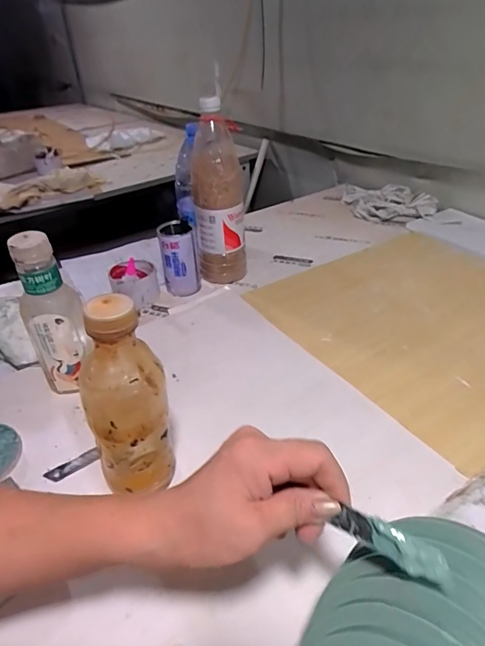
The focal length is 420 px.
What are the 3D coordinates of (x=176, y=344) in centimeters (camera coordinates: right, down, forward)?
(-9.8, 3.2, 61.6)

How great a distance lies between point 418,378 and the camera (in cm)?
54.2

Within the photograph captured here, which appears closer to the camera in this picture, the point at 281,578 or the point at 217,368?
the point at 281,578

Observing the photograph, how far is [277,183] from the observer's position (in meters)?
1.526

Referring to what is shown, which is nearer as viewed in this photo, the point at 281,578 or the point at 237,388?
the point at 281,578

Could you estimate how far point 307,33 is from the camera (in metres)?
1.153

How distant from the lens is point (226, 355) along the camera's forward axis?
0.578m

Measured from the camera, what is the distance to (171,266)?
73.3cm

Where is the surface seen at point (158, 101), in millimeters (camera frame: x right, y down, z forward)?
(-478, -1255, 2366)

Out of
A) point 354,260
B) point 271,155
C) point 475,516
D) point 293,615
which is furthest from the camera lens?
point 271,155

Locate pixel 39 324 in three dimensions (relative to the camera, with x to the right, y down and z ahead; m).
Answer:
(-0.228, 0.002, 0.470)

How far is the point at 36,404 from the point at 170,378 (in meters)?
0.170

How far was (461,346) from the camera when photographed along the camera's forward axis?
57.7cm

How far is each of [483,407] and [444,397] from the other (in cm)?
4.2

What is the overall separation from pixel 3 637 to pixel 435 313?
62.2cm

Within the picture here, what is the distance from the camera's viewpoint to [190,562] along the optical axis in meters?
0.236

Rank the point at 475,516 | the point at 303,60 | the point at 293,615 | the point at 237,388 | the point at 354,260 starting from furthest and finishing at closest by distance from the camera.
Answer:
the point at 303,60 > the point at 354,260 > the point at 237,388 > the point at 293,615 > the point at 475,516

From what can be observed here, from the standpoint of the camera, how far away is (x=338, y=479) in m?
0.253

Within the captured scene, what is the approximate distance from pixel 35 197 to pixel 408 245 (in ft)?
3.446

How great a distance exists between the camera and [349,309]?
26.26 inches

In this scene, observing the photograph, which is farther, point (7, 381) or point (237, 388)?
point (7, 381)

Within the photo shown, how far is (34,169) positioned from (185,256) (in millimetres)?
1073

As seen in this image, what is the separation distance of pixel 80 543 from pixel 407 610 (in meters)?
0.191
